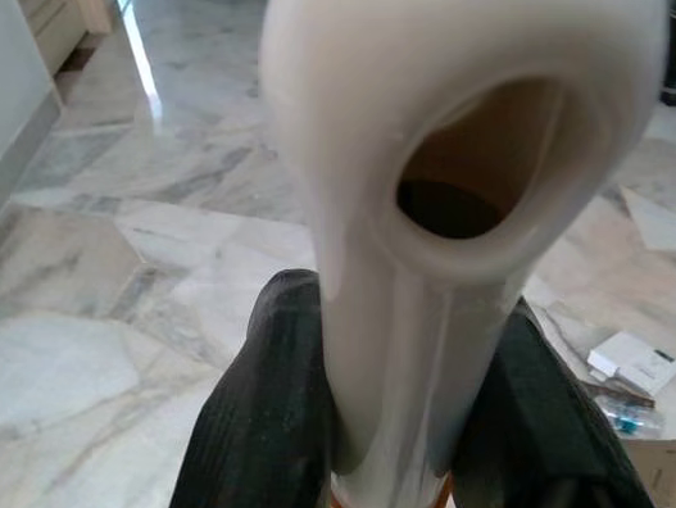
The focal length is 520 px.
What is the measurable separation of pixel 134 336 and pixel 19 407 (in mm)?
218

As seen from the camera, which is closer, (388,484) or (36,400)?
(388,484)

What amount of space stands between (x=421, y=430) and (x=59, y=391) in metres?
1.029

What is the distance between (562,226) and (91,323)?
1120 millimetres

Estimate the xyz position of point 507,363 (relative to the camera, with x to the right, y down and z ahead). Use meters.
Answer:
(0.023, 0.015, 0.070)

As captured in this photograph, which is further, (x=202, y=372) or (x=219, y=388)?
(x=202, y=372)

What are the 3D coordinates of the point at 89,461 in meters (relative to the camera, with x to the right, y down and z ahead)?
(-0.401, 0.334, 0.843)

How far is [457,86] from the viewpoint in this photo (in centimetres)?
5.2

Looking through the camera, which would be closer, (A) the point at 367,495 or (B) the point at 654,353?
(A) the point at 367,495

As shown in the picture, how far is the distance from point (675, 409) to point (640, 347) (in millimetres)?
115

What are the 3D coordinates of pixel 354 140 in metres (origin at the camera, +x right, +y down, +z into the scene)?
(0.002, -0.012, 0.056)

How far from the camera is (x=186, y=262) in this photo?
1166mm

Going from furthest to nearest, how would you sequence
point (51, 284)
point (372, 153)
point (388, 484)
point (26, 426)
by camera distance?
point (51, 284) → point (26, 426) → point (388, 484) → point (372, 153)

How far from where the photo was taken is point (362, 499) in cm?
8.1

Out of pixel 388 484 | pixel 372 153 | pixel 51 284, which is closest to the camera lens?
pixel 372 153

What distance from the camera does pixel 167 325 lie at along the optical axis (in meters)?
1.036

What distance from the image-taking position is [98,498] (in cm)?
80.3

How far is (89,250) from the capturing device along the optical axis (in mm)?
1207

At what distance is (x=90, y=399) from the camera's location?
3.023 ft

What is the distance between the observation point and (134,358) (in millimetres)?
982

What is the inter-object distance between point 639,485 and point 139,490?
2.925ft

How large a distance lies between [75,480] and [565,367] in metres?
0.935

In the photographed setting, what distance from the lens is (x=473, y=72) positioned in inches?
2.00
